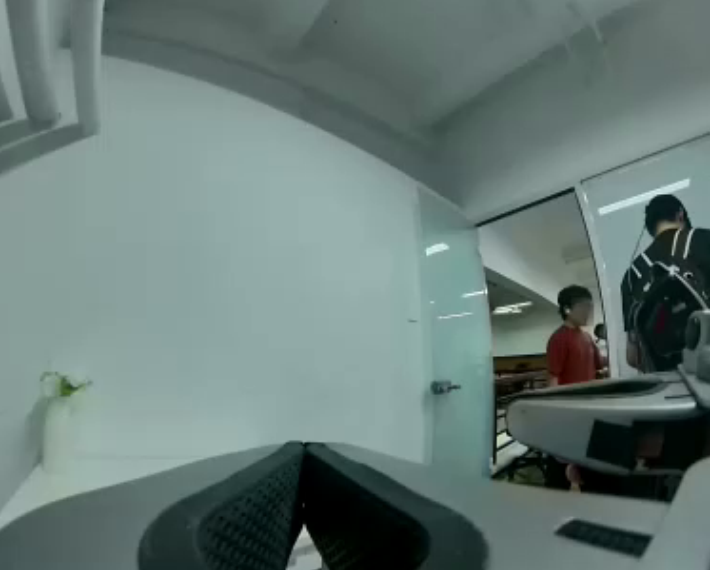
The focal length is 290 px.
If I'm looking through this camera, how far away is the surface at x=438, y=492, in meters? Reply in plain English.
Measured from the camera, the surface at x=438, y=492 is 0.072 m away.
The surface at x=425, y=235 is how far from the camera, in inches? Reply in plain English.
From the viewpoint of this photo, the surface at x=425, y=235 is 79.4 in away.
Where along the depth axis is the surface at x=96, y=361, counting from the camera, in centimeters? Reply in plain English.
The z-distance from the camera to the surface at x=96, y=361 is 69.8 cm.
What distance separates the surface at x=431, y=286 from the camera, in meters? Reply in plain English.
Seen from the camera, the surface at x=431, y=286 lies at a depth of 1.925 m.
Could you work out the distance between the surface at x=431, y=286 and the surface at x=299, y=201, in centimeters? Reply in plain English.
The distance separating the surface at x=431, y=286 and the surface at x=299, y=201 is roughly 103.5 cm.
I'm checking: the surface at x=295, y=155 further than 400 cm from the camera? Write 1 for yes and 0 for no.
0
